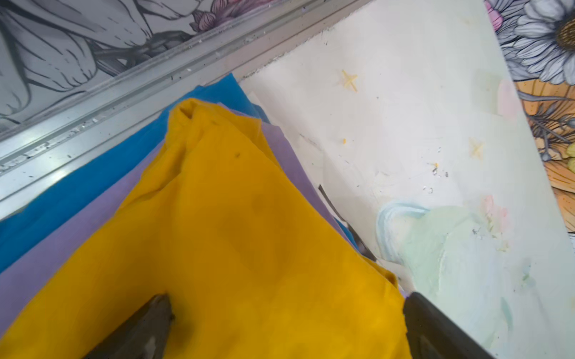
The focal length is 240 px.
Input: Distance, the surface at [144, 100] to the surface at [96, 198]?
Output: 11.3 centimeters
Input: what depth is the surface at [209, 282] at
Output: 9.9 centimeters
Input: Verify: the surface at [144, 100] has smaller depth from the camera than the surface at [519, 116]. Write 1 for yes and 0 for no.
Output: 1
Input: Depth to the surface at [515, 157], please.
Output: 33.0 centimeters
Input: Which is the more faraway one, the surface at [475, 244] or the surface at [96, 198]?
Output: the surface at [475, 244]
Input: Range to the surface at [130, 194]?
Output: 10.1 centimeters
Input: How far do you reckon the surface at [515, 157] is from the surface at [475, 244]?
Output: 13.8 centimeters
